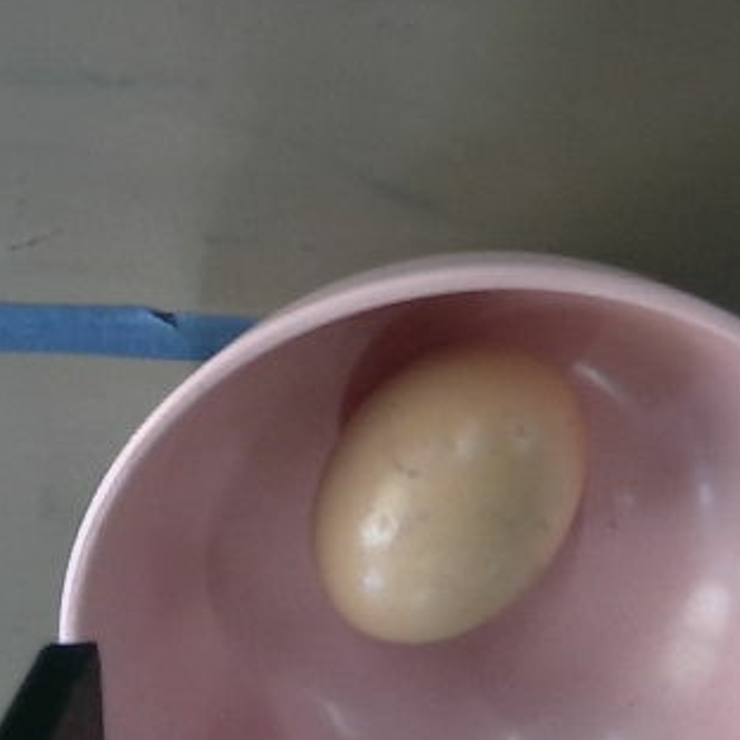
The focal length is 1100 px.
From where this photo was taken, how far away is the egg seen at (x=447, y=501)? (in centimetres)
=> Roughly 18.4 cm from the viewpoint.
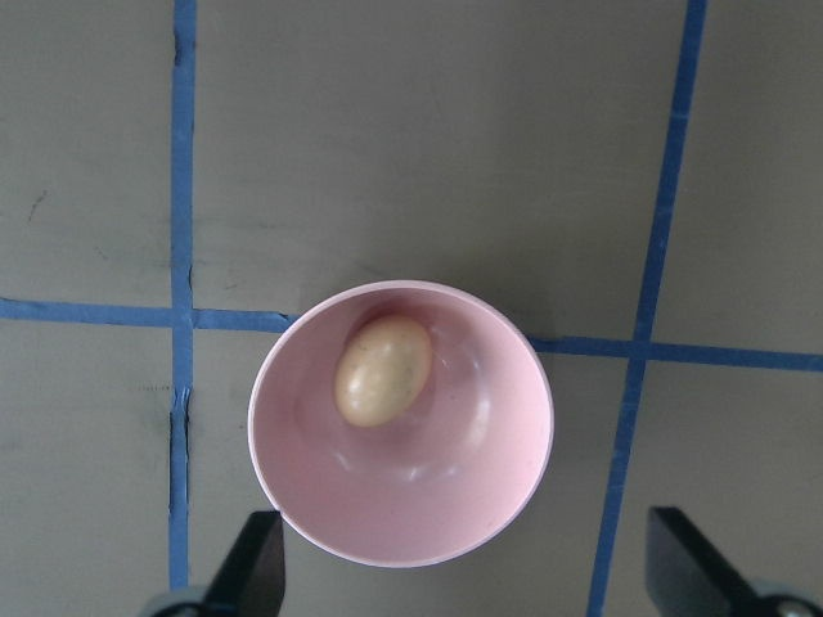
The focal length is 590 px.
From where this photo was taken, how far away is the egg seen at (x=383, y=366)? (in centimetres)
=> Roughly 27.9 cm from the viewpoint.
